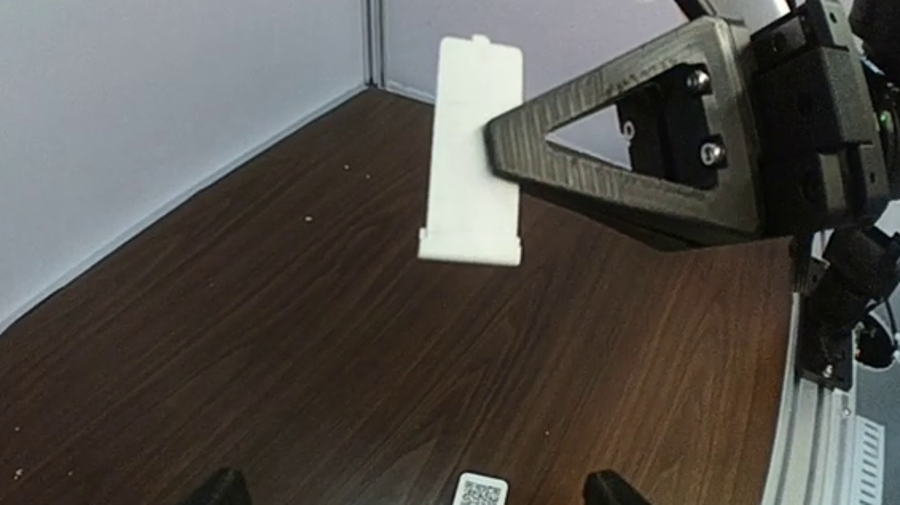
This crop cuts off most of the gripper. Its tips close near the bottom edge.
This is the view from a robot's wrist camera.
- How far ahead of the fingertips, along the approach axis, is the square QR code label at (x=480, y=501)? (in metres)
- 0.17 metres
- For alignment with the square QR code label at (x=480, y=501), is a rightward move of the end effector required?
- yes
